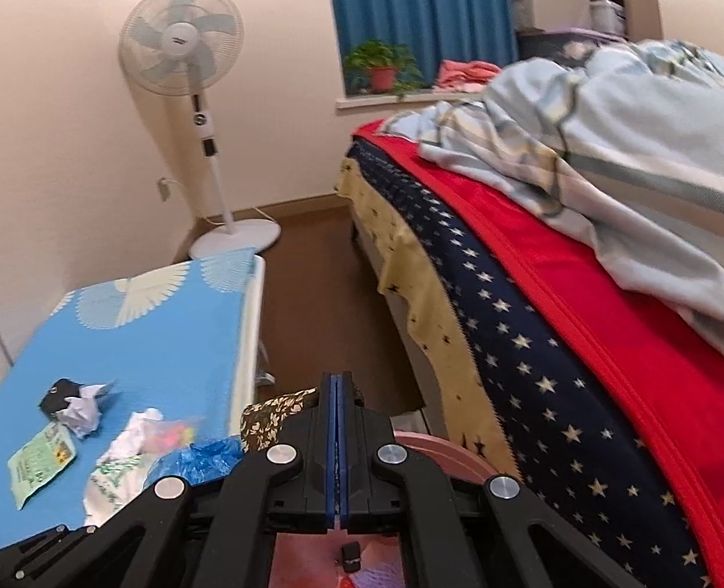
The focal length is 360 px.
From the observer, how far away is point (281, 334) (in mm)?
978

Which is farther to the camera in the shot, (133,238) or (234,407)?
(133,238)

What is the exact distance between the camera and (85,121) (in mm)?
670

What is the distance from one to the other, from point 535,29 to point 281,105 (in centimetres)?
164.5

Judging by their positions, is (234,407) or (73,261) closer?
(234,407)

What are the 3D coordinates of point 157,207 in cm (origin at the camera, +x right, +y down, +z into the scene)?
(-74.4, -32.1, 113.7)

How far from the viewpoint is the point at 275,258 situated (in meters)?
1.332

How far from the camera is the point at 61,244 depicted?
0.588m

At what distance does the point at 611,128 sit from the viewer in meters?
0.263

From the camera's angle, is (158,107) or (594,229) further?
(158,107)

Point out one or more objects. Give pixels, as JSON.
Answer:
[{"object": "floral hair tie", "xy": [277, 413]}, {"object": "pink bin", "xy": [437, 452]}, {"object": "blue bag", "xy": [207, 460]}]

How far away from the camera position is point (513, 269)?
0.964 ft

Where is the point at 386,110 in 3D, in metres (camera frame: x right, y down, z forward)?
(0.120, -0.819, 1.463)

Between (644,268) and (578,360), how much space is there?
97 millimetres

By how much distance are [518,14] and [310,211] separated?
1.897m

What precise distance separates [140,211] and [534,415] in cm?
121.7

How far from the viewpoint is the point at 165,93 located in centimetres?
101.1

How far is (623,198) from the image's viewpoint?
0.248 metres
